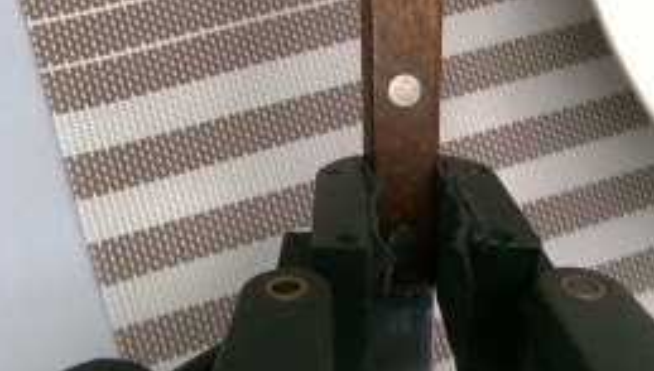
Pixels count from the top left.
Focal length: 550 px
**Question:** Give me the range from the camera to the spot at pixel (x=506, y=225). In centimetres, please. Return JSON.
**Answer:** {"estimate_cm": 7.8}

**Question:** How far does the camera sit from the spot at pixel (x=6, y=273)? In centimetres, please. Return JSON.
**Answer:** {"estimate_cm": 14.2}

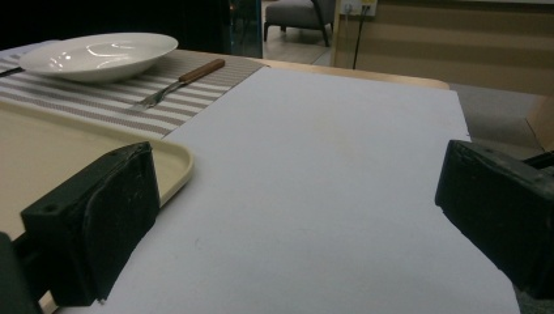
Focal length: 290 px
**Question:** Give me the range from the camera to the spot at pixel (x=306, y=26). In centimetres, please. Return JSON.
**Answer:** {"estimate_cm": 300.6}

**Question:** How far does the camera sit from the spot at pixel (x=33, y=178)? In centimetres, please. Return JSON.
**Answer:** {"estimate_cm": 22.9}

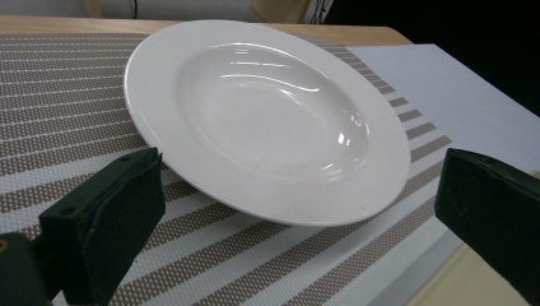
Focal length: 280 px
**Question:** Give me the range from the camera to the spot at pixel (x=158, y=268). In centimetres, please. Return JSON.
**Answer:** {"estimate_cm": 13.7}

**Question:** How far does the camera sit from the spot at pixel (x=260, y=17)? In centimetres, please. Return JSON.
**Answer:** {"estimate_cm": 218.8}

